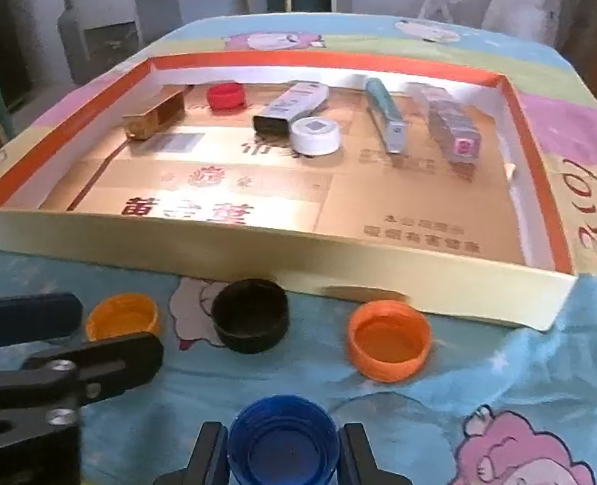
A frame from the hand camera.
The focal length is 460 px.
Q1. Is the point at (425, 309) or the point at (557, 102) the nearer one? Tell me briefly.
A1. Pretty sure it's the point at (425, 309).

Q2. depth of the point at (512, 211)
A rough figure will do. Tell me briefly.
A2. Looks like 23 cm.

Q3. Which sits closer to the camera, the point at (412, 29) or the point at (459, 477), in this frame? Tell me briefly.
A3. Going with the point at (459, 477).

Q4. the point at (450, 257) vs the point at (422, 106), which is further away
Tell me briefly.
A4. That's the point at (422, 106).

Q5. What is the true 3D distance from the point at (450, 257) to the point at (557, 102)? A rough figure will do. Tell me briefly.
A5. Estimated: 32 cm.

